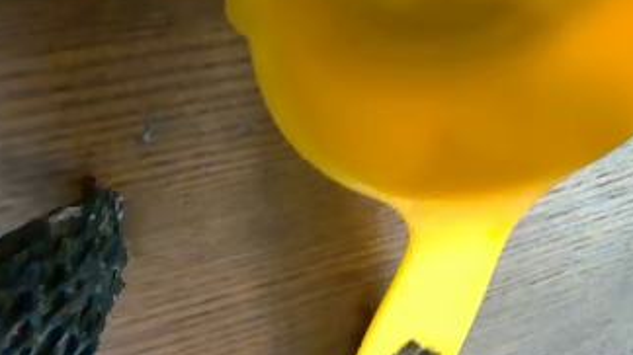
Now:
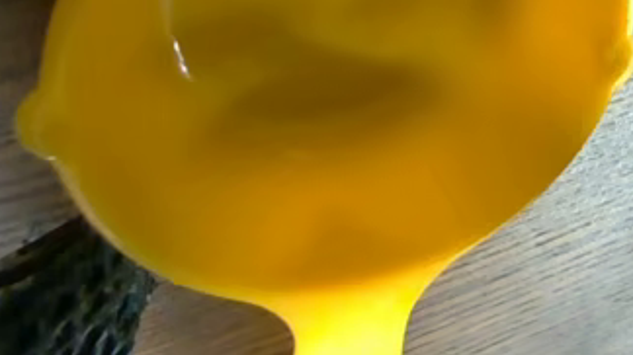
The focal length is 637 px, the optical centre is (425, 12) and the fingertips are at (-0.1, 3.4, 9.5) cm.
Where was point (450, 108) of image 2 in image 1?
[555, 44]
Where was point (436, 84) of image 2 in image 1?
[544, 14]
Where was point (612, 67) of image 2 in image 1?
out of view
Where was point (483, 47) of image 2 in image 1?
out of view
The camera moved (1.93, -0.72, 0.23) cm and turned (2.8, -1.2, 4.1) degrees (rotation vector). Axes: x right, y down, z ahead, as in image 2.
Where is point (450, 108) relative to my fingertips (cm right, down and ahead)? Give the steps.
Same point in image 1: (555, 44)
Lens distortion: small
Without the rotation = (555, 44) rotated by (-2.8, 1.2, -4.1) degrees = (572, 66)
Parallax in x = 572 - 450 = 122 px
Pixels from centre = 572 - 425 = 147 px
Depth = (focal length * move right - pixels from centre * move ahead) / parallax = (637 * 1.93 - 147 * 0.23) / 122 = (1229.41 - 33.81) / 122 = 1195.6 / 122 = 9.8 cm
Right of the camera = (x - centre x) * depth / focal length = (450 - 425) * 9.8 / 637 = 0.4 cm
Down from the camera = (y - centre y) * depth / focal length = (108 - 12) * 9.8 / 637 = 1.5 cm
Offset = (right, down, depth) - fingertips = (0.4, 1.5, 9.8) - (-0.1, 3.4, 9.5) = (0.5, -1.9, 0.3) cm
Is that point where the fingertips would close? maybe
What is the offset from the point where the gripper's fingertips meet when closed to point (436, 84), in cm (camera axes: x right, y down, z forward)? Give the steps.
Same point in image 1: (544, 14)
Lens distortion: small
Without the rotation = (544, 14) rotated by (-2.8, 1.2, -4.1) degrees = (559, 36)
Parallax in x = 559 - 436 = 123 px
Pixels from centre = 559 - 425 = 134 px
Depth = (focal length * move right - pixels from centre * move ahead) / parallax = (637 * 1.93 - 134 * 0.23) / 123 = (1229.41 - 30.82) / 123 = 1198.59 / 123 = 9.7 cm
Right of the camera = (x - centre x) * depth / focal length = (436 - 425) * 9.7 / 637 = 0.2 cm
Down from the camera = (y - centre y) * depth / focal length = (84 - 12) * 9.7 / 637 = 1.1 cm
Offset = (right, down, depth) - fingertips = (0.2, 1.1, 9.7) - (-0.1, 3.4, 9.5) = (0.3, -2.3, 0.2) cm
Is that point where the fingertips would close? no
